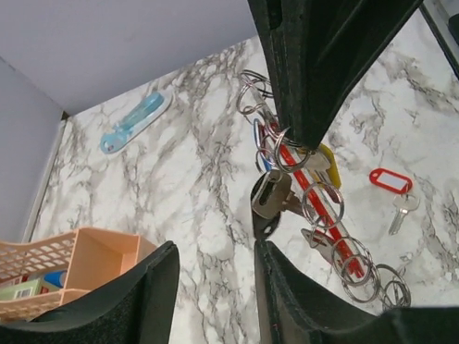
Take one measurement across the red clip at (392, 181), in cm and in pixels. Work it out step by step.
True span ≈ 4.7 cm
Edge pixels: (370, 173), (410, 188)
Apparent span = √((410 − 370)² + (188 − 173)²) = 43 px
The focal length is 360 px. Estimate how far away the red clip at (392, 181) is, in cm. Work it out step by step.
Depth = focal length × true span ÷ apparent span = 360 × 4.7 ÷ 43 = 39.3 cm
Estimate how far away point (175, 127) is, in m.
0.62
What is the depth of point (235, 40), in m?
0.71
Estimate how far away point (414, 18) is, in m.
0.51
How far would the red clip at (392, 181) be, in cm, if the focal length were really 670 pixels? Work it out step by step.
Depth = focal length × true span ÷ apparent span = 670 × 4.7 ÷ 43 = 73.2 cm
